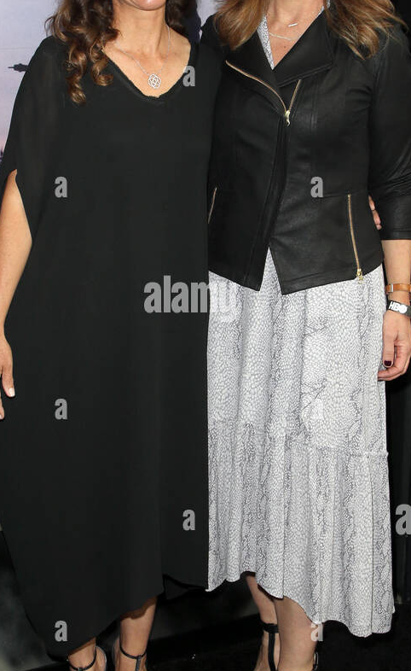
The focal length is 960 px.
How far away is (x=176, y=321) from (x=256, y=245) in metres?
0.25

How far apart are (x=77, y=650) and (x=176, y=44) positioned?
1.44 metres

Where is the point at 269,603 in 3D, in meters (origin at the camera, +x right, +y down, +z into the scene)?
(0.16, 0.68, 2.46)

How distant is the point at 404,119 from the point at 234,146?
0.37 metres

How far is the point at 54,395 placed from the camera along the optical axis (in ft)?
6.97

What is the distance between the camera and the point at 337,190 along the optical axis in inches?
79.9

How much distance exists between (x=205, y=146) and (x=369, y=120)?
1.15 feet

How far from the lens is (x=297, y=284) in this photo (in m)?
2.01

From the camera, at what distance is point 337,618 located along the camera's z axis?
2253 millimetres

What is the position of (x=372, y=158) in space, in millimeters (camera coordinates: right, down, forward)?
(363, -385, 2107)

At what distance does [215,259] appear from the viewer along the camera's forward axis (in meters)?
2.11

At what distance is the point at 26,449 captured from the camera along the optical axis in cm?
216

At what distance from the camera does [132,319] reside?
2.08 m

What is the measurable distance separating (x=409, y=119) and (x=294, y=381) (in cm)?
61

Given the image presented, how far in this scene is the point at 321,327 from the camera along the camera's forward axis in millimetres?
2041

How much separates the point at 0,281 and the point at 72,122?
0.36m

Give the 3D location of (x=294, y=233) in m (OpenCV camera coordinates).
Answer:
(0.18, -0.21, 2.01)

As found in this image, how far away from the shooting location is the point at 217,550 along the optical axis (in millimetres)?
2341
